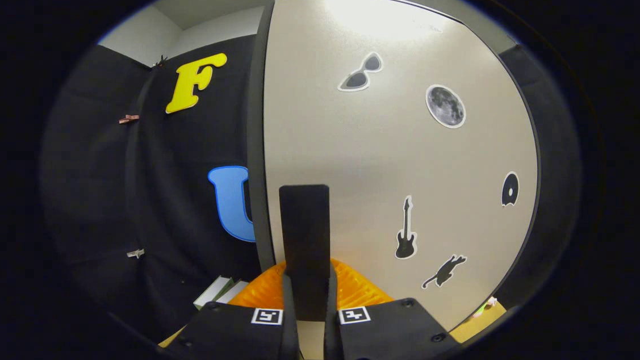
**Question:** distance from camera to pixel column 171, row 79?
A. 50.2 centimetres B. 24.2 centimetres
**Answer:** A. 50.2 centimetres

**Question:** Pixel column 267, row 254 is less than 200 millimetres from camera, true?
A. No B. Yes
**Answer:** B. Yes

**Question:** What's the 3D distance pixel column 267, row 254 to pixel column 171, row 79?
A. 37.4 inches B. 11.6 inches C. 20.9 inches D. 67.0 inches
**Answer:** A. 37.4 inches

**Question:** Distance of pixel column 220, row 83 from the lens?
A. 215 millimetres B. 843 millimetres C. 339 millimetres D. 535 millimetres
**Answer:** D. 535 millimetres

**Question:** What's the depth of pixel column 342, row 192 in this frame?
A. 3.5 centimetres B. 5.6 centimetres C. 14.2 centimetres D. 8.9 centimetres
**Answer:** C. 14.2 centimetres

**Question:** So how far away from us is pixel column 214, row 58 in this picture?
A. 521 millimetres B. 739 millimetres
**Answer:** A. 521 millimetres

